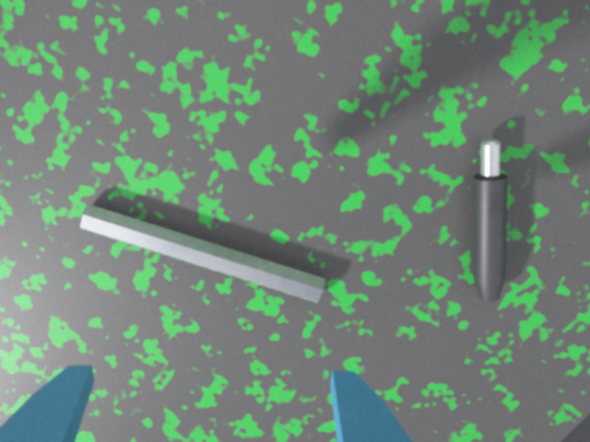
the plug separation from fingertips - 3.7in
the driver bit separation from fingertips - 1.9in
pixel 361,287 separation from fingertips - 2.6in
